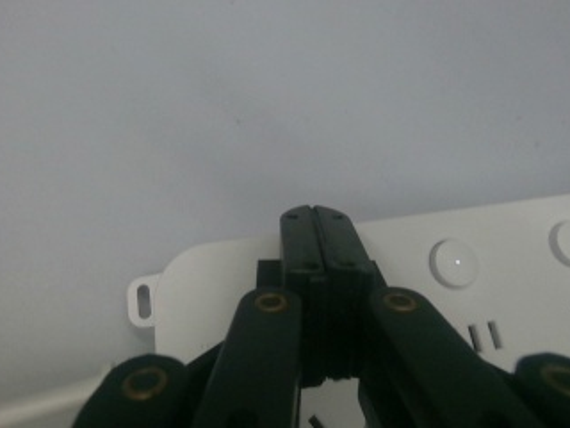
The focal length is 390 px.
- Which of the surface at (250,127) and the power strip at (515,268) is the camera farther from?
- the surface at (250,127)
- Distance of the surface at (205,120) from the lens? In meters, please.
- 0.157 meters
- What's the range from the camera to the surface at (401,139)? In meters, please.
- 0.169 meters
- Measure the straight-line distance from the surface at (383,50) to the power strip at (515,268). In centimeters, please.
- 11.3 centimeters
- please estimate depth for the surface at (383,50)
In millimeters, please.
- 182 millimeters
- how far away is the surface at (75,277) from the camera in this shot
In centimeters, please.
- 13.0 centimeters
